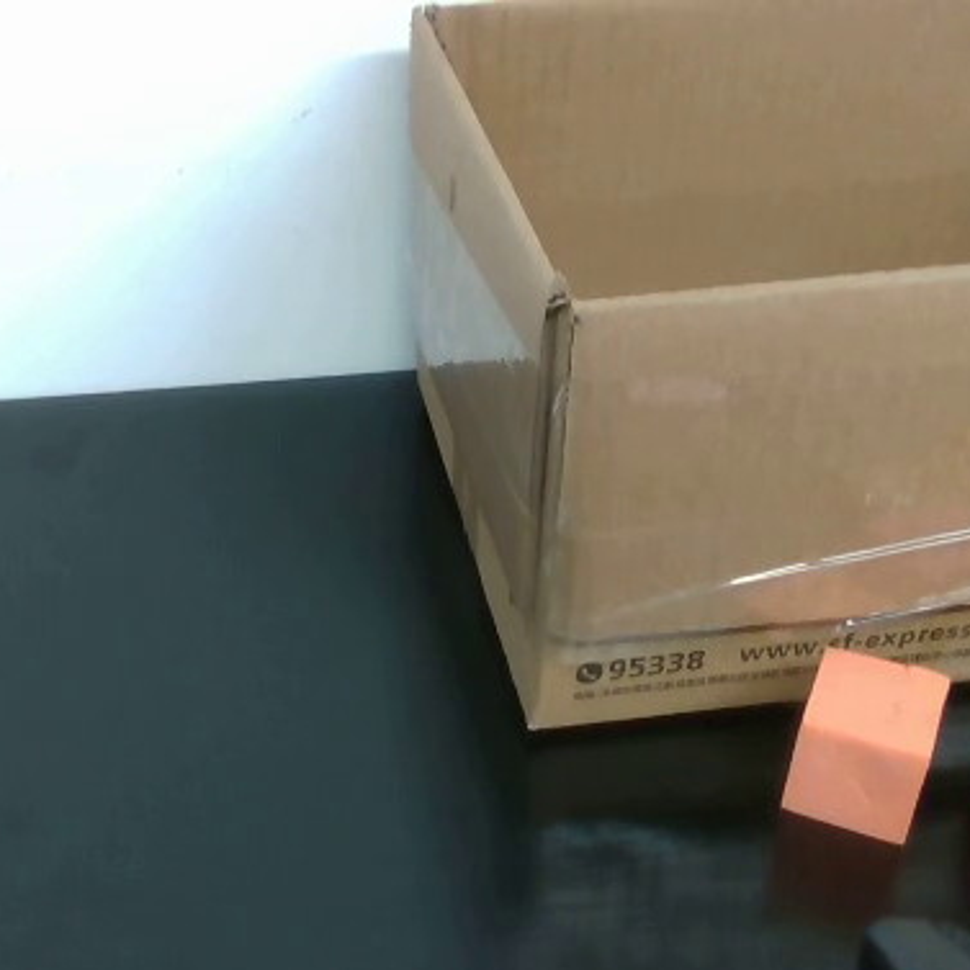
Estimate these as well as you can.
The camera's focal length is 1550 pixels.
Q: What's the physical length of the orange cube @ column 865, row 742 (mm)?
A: I'd put the orange cube @ column 865, row 742 at 50 mm.
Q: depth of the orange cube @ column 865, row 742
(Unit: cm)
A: Roughly 42.6 cm.
